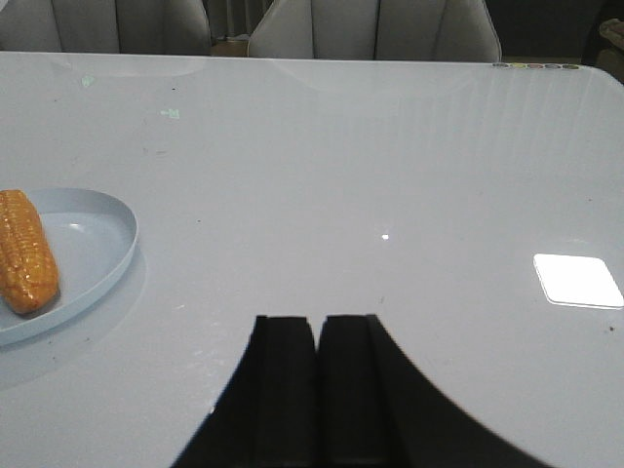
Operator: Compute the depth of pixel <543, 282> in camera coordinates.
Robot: 364 millimeters
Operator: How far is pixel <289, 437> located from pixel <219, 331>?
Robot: 261 millimeters
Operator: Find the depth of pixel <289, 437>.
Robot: 72 millimeters
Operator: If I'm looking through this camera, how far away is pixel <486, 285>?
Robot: 361 millimeters
